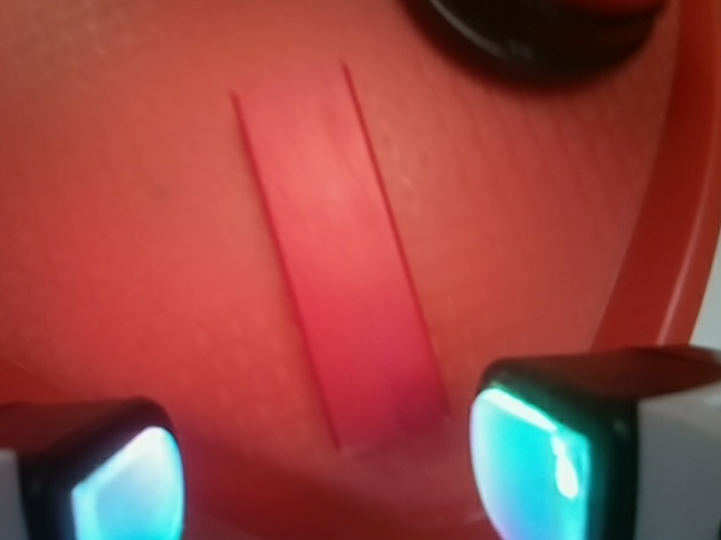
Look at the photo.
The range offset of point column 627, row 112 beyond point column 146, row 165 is 1.0 in.
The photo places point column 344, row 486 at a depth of 4.1 in.
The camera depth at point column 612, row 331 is 4.6 in.
